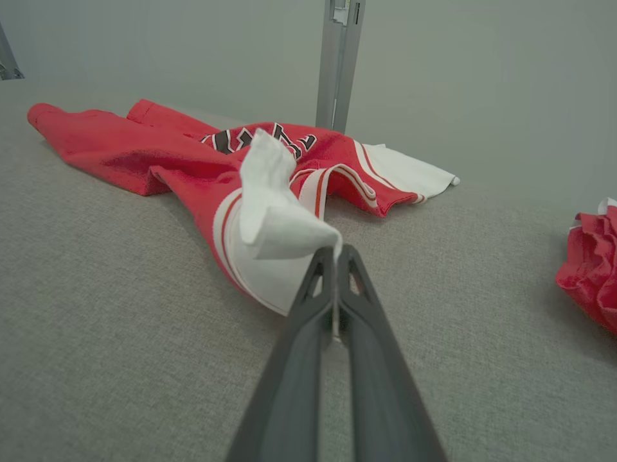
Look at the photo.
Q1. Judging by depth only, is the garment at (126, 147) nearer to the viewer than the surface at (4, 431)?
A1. nope

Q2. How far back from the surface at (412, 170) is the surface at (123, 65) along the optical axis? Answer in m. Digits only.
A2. 0.463

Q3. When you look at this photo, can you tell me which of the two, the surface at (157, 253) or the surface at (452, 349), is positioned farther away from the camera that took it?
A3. surface at (157, 253)

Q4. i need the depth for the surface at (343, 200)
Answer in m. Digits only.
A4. 0.302

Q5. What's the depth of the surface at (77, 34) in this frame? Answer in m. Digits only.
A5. 0.822

